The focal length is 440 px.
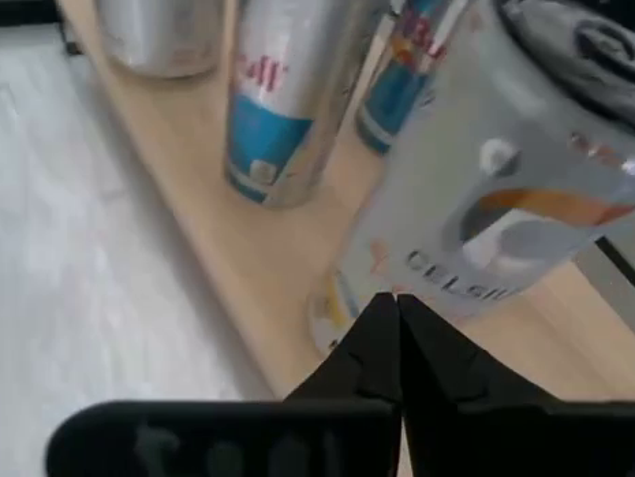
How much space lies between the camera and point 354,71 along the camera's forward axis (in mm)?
173

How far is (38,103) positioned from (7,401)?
0.185 m

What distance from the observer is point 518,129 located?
8.9cm

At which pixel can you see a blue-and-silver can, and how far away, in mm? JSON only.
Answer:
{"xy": [273, 114], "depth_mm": 181}

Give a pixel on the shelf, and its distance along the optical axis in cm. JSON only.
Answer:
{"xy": [253, 263], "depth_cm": 21.8}

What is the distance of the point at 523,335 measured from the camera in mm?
231

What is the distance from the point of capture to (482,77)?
0.093 m

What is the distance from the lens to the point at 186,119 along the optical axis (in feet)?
0.833

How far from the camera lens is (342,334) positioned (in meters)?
0.180

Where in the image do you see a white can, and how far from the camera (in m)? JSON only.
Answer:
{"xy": [526, 167], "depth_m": 0.093}

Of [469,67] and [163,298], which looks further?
[163,298]

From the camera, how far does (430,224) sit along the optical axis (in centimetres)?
12.2

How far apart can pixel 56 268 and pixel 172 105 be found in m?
0.106

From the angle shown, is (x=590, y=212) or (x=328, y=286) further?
(x=328, y=286)

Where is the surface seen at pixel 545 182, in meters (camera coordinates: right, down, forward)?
(0.049, -0.012, 0.092)

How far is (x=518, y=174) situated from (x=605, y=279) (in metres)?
1.814

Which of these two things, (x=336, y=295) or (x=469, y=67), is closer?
(x=469, y=67)

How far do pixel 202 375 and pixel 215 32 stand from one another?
0.599ft

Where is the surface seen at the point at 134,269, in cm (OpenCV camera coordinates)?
(-9.9, 1.7, 25.2)

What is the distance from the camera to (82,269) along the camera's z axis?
0.807ft
